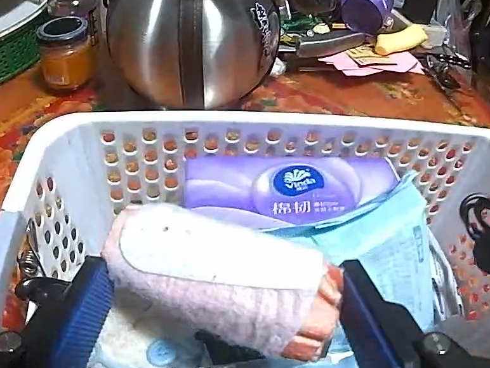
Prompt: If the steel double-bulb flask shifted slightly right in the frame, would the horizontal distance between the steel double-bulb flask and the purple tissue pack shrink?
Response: yes

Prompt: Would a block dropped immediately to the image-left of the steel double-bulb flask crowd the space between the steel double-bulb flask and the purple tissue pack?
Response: no

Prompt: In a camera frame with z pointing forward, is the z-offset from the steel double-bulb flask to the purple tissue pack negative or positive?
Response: negative

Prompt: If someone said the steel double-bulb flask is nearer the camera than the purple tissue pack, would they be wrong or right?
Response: wrong

